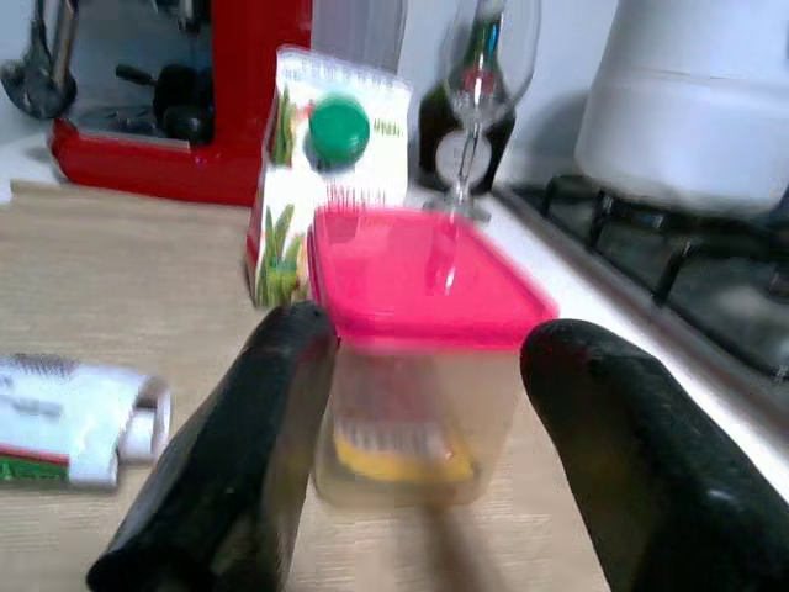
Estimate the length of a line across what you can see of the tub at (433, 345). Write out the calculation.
Physical span ≈ 10.5 cm
Edges: (430, 211), (438, 500)
Span in the image = √((438 - 430)² + (500 - 211)²) = 289 px
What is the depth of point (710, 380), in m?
0.250
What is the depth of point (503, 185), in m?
0.568
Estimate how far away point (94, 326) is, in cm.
20.9
